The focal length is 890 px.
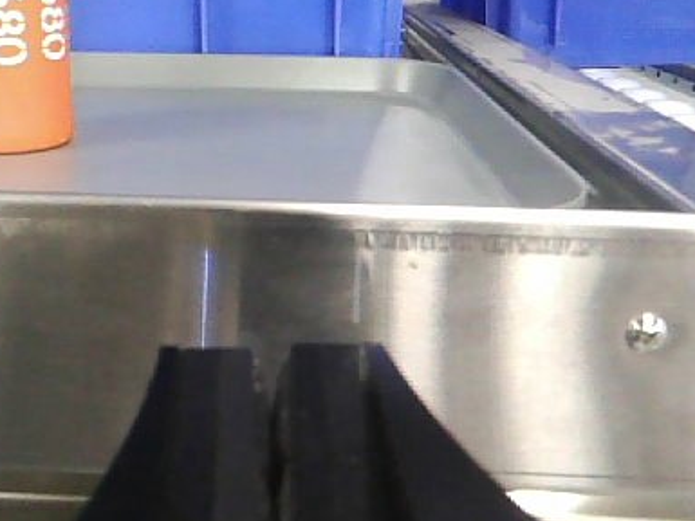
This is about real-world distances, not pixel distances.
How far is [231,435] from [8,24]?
22.6 cm

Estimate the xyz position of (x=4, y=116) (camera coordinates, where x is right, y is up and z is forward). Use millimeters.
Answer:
(-112, 47, 282)

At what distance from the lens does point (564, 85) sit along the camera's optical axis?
1.145 feet

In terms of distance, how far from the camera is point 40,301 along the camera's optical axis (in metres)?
0.19

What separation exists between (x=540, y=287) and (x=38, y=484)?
0.387 feet

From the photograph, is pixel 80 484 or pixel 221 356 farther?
pixel 80 484

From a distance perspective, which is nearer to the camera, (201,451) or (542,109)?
(201,451)

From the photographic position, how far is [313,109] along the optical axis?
0.38 meters

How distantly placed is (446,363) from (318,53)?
0.27 m

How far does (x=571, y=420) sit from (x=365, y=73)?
0.849 feet

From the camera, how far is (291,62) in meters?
0.42

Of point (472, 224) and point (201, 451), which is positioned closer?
point (201, 451)

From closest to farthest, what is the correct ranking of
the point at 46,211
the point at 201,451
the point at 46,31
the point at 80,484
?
the point at 201,451, the point at 46,211, the point at 80,484, the point at 46,31

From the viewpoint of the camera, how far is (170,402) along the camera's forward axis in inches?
3.88

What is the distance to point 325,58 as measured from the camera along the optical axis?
1.397 feet

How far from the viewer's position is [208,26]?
1.406 feet

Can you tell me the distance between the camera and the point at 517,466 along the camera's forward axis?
0.20m

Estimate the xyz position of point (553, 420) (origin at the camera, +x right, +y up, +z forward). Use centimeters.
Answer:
(4.3, -3.4, 20.1)

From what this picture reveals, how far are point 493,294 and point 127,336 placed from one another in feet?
0.26

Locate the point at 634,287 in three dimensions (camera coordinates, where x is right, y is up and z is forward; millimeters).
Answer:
(59, -5, 194)

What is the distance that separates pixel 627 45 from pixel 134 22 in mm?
323

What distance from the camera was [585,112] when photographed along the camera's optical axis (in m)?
0.30

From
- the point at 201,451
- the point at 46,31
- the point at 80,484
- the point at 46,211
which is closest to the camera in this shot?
the point at 201,451
